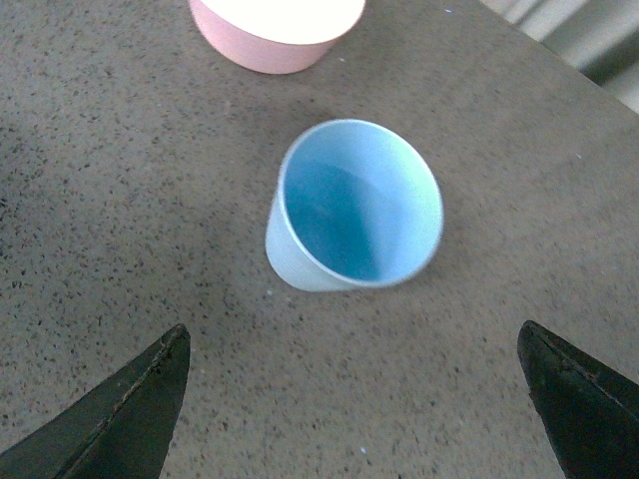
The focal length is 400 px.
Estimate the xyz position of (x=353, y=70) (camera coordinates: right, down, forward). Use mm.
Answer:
(26, -131, 299)

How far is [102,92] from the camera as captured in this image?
22.9 cm

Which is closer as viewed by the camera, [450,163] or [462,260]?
[462,260]

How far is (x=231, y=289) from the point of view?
0.22 metres

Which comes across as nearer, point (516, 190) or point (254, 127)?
point (254, 127)

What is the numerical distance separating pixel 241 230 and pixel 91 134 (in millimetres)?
98

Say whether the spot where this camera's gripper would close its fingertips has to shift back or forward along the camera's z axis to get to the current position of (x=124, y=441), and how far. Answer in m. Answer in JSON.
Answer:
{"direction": "back", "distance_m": 0.030}

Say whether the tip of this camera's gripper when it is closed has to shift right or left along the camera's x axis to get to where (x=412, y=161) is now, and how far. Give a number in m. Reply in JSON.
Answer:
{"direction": "right", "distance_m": 0.036}

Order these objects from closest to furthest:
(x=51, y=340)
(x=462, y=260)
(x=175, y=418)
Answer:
(x=175, y=418) < (x=51, y=340) < (x=462, y=260)

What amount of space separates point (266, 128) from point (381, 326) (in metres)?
0.15

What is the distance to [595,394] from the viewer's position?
75 millimetres

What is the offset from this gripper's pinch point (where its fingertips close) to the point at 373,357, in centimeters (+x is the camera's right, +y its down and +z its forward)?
(2.5, 4.6, 13.8)

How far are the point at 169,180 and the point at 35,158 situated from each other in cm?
6.7

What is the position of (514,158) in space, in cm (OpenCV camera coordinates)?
(16.3, -7.2, 33.1)

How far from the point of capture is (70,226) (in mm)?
203

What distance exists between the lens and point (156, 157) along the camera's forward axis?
0.751ft

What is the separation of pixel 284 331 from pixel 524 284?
18.8 cm

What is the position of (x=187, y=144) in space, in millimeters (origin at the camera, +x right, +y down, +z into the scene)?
(-79, -60, 238)

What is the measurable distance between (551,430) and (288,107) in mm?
238

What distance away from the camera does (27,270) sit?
0.19 m

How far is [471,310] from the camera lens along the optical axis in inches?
10.71

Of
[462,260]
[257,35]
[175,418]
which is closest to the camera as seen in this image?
[175,418]

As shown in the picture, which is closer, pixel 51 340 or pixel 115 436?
pixel 115 436

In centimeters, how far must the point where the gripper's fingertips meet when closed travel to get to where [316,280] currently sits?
8.1

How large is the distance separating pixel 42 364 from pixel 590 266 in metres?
0.38

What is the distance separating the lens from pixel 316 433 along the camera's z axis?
8.46 inches

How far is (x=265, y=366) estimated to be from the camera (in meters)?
0.22
